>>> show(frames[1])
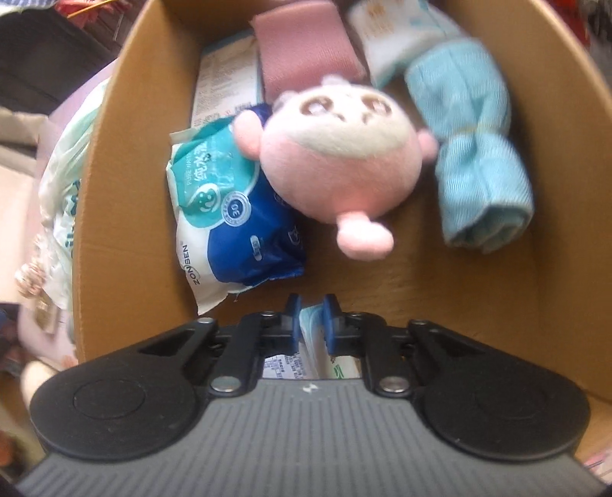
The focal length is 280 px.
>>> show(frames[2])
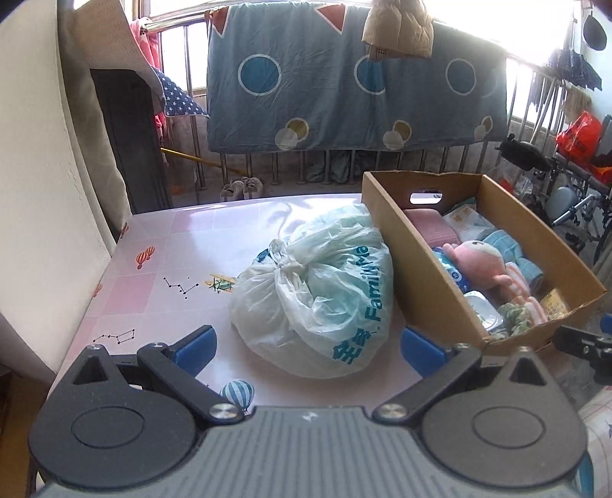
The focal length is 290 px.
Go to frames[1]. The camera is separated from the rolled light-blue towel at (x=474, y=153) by one hundred forty-three millimetres.
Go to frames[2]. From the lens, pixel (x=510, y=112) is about one thousand three hundred twenty-one millimetres away.
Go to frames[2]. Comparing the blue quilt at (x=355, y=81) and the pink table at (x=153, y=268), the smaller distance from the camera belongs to the pink table.
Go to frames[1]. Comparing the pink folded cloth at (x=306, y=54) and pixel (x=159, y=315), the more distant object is the pink folded cloth at (x=306, y=54).
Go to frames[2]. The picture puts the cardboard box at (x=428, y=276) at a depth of three hundred three millimetres.
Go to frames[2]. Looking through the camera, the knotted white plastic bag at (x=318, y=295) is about three hundred thirty-five millimetres away.
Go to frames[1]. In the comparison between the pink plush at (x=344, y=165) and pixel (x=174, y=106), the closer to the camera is the pink plush at (x=344, y=165).
